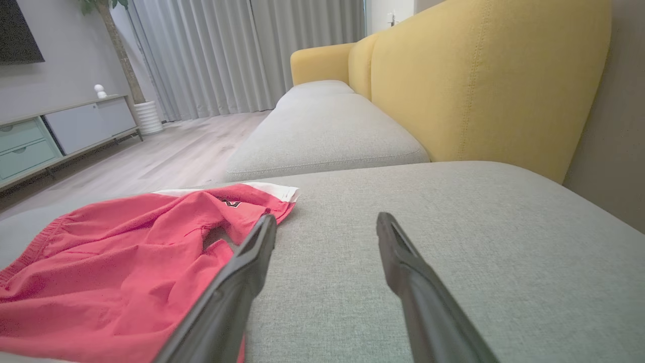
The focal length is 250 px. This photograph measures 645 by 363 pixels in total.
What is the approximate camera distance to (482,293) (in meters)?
0.20

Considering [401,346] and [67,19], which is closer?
[401,346]

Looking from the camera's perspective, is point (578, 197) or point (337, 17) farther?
point (337, 17)

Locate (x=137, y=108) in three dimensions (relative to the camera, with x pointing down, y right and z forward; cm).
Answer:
(-105.8, -209.8, 275.0)

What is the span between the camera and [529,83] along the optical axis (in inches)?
19.26

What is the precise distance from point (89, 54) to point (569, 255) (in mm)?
3827

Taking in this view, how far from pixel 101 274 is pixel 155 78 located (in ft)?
13.82

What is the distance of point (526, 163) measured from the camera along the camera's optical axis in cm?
56.8

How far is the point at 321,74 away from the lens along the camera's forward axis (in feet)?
8.64

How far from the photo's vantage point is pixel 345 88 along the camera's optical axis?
5.865ft

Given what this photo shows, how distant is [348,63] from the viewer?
247.0 centimetres

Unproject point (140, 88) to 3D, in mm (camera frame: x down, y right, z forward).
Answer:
(-1434, -2310, 3071)

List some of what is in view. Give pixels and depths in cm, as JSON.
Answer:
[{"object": "yellow backrest", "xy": [484, 75], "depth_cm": 49.8}, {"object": "garment", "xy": [116, 262], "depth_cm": 23.3}]

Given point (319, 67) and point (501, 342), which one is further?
point (319, 67)

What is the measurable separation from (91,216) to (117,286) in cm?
12.9

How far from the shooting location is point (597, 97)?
19.88 inches

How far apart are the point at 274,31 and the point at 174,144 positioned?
2.02m

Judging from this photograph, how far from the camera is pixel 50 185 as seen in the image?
5.869 feet
